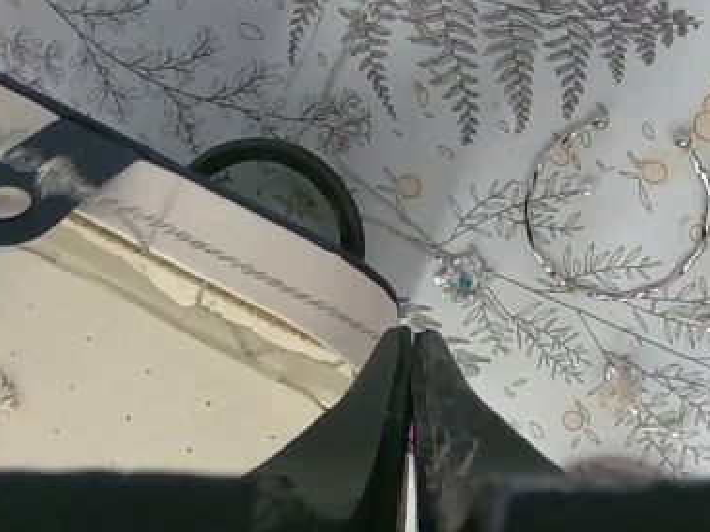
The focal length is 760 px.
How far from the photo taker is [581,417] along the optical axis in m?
0.279

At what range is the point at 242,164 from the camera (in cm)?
29.5

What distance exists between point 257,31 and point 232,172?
5.4 centimetres

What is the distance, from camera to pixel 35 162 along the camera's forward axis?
174 millimetres

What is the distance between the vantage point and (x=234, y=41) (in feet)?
0.944

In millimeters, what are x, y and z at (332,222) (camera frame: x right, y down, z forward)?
(-8, -17, 289)

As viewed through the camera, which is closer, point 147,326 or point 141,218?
point 141,218

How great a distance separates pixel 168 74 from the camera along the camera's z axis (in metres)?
0.296

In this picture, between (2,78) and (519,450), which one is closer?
(519,450)

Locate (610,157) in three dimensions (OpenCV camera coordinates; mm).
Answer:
(91, -39, 261)

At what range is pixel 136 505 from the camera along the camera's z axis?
0.035 m

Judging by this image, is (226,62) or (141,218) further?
(226,62)

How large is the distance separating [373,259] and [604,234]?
0.283 feet

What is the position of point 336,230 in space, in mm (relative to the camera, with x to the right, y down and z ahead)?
(-7, -14, 290)

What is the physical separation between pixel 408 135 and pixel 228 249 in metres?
0.123

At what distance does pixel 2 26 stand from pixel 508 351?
23.8cm

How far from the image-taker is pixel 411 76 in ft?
0.897

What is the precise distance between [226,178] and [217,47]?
0.163ft

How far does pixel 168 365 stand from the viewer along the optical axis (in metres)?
0.274

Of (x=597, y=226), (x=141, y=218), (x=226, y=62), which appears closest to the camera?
(x=141, y=218)

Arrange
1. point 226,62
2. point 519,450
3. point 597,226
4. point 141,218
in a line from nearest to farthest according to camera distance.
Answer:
point 519,450, point 141,218, point 597,226, point 226,62

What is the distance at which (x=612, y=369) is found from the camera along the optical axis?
10.61 inches

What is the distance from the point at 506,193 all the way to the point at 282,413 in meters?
0.112
